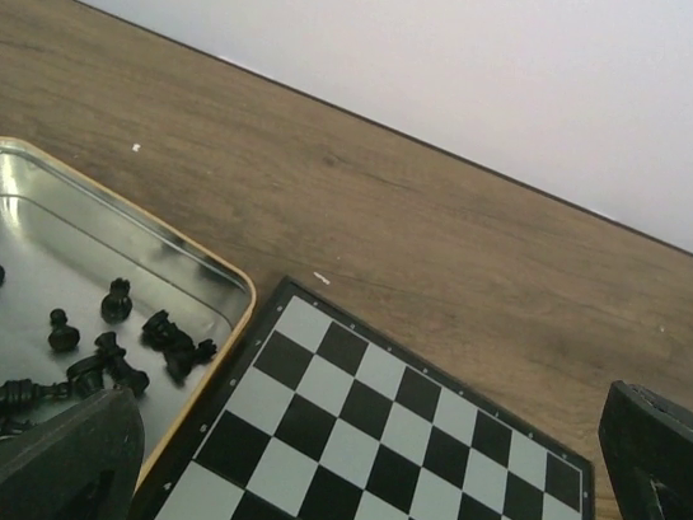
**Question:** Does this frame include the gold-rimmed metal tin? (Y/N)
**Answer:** Y

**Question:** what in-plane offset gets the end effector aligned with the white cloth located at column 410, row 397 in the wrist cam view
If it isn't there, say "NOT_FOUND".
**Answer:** NOT_FOUND

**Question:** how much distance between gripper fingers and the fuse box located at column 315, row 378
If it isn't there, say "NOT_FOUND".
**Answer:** NOT_FOUND

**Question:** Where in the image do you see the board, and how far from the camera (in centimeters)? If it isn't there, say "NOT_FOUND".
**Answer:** column 377, row 435, 31.8 cm

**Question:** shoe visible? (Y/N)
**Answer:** N

